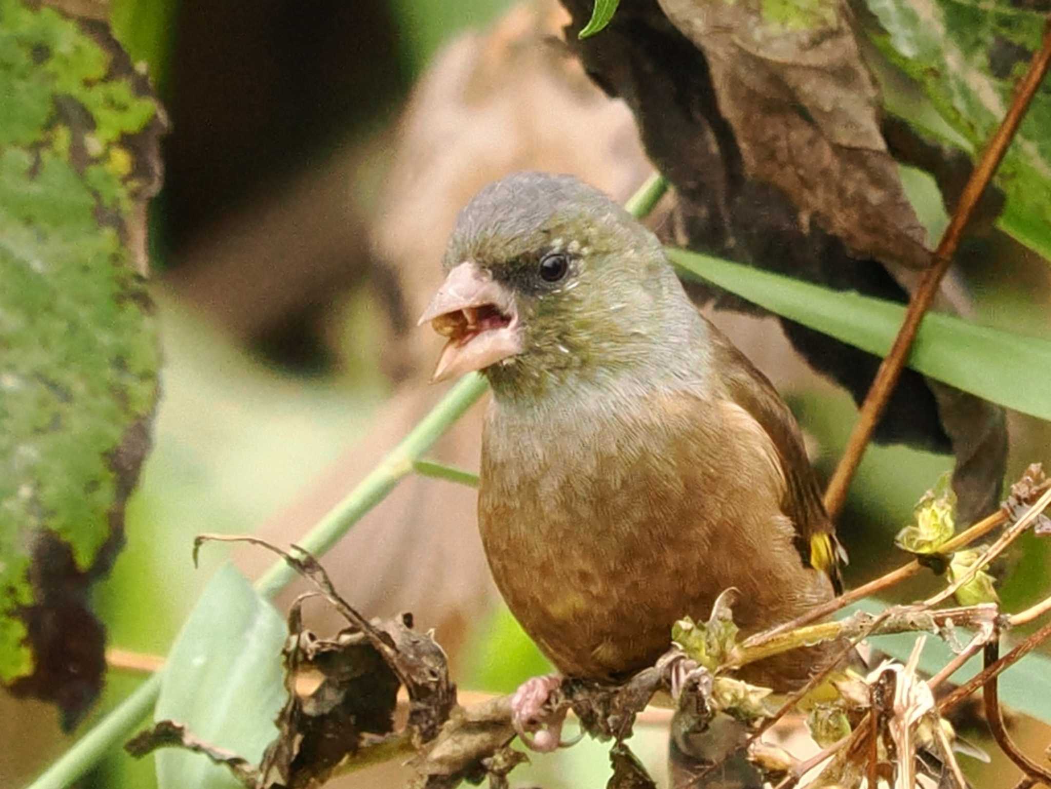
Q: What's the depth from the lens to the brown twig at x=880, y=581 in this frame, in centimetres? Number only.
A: 21.0
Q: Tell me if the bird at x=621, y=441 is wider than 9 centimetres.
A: No.
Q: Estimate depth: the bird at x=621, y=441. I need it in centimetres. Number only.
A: 25.0
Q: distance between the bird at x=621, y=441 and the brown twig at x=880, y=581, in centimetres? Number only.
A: 5.3
